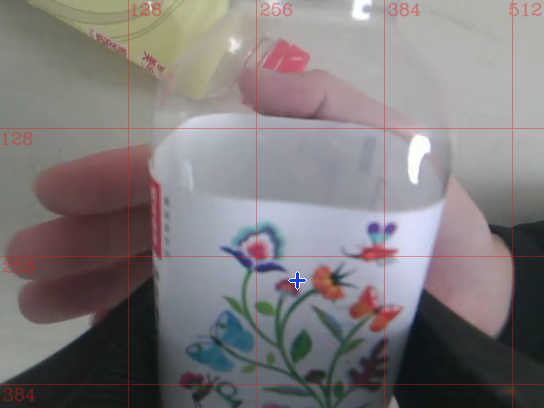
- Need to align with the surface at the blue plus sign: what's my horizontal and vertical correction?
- 0.3 centimetres right / 3.4 centimetres up
